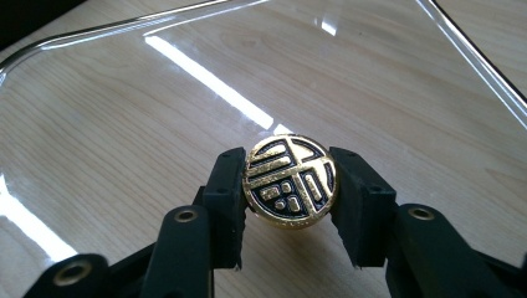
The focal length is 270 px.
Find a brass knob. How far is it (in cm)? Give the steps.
Location: (290, 180)
Opposite edges: (290, 134), (290, 227)
Size in the image = 227 - 134 = 93 px
Physical size ≈ 2.9 cm
Depth = focal length * physical size / size in the image = 270 * 2.9 / 93 = 8.4 cm
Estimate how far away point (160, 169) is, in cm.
14.4
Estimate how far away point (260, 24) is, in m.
0.200
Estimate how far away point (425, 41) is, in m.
0.182
